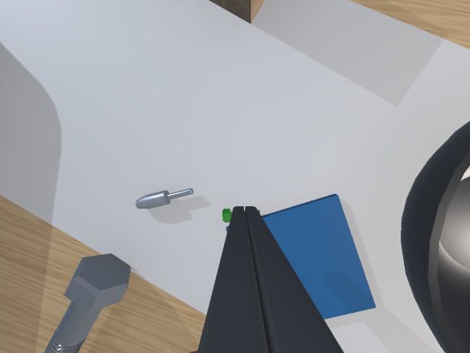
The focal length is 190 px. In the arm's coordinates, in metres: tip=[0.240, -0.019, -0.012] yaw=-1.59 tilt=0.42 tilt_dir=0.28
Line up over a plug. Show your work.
Plug: pixel (160, 198)
Spot straight below the gripper: (245, 198)
Offset right in the image ≈ -0.054 m
Offset up in the image ≈ 0.000 m
Image right, in the arm's axes = (cos(yaw), sin(yaw)) = (cos(-1.59), sin(-1.59)) = (-0.019, -1.000)
Image up, in the arm's axes = (-sin(yaw), cos(yaw)) = (1.000, -0.019)
Move = offset right × image right + offset up × image up = -0.054 × (-0.019, -1.000) + 0.000 × (1.000, -0.019) = (0.001, 0.054) m
Goal = tip + move = (0.240, -0.019) + (0.001, 0.054) = (0.241, 0.035) m
Distance to move = √(0.001² + 0.054²) = 0.054 m
Already lined up (within 0.02 m)? 0.054 ≥ 0.02, so no
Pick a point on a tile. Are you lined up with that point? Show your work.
Tile: pixel (322, 255)
Spot straight below the gripper: (245, 198)
Offset right in the image ≈ 0.049 m
Offset up in the image ≈ -0.033 m
Image right, in the arm's axes = (cos(yaw), sin(yaw)) = (cos(-1.59), sin(-1.59)) = (-0.019, -1.000)
Image up, in the arm's axes = (-sin(yaw), cos(yaw)) = (1.000, -0.019)
Move = offset right × image right + offset up × image up = 0.049 × (-0.019, -1.000) + (-0.033) × (1.000, -0.019) = (-0.034, -0.048) m
Goal = tip + move = (0.240, -0.019) + (-0.034, -0.048) = (0.206, -0.067) m
Distance to move = √((-0.034)² + (-0.048)²) = 0.059 m
Lined up (within 0.02 m)? 0.059 ≥ 0.02, so no
